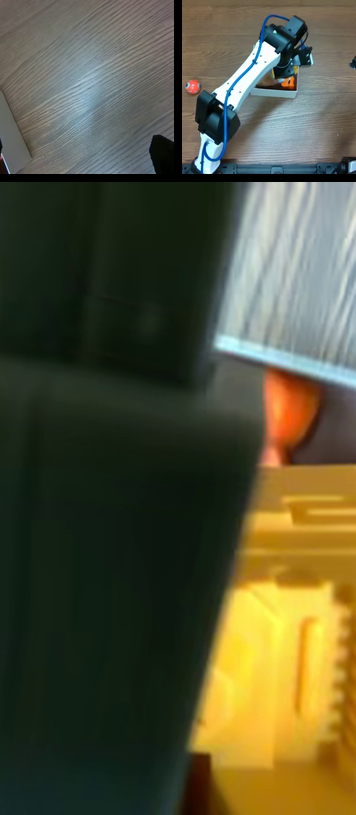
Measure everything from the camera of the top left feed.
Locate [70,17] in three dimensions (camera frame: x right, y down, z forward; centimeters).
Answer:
(-4.2, -17.5, 38.8)

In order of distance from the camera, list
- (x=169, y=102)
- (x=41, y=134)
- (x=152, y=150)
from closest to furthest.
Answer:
(x=152, y=150) → (x=169, y=102) → (x=41, y=134)

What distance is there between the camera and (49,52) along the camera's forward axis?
15.30 inches

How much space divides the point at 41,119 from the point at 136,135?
223 mm

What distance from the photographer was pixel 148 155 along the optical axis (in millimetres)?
351

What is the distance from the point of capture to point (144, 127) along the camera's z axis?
0.355 meters

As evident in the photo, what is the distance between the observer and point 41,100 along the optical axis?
384mm

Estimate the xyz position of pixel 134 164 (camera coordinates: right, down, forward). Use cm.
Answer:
(10.3, 17.0, 35.2)

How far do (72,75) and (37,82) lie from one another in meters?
0.092

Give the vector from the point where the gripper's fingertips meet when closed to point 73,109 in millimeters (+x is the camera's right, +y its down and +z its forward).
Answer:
(-24, 19, 279)

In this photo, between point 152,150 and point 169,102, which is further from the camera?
point 169,102

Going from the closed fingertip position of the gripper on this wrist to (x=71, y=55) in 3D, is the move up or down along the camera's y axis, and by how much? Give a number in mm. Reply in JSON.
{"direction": "up", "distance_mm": 112}

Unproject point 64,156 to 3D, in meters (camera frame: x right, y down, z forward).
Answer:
(-0.054, 0.166, 0.369)

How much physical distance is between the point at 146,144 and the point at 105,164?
0.101 metres

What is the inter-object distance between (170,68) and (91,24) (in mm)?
207

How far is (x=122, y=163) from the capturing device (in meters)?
0.355

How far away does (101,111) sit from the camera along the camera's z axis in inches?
14.42

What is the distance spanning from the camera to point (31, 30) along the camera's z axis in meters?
0.398

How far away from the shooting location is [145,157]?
1.151ft

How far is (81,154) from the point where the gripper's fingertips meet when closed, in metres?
0.297

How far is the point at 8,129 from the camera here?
0.344 m

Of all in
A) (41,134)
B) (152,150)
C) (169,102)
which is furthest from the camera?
(41,134)

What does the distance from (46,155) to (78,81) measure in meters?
0.195

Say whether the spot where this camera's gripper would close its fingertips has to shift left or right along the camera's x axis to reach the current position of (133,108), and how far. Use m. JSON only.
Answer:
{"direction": "right", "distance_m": 0.110}

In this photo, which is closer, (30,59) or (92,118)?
(92,118)

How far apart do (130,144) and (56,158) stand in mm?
175
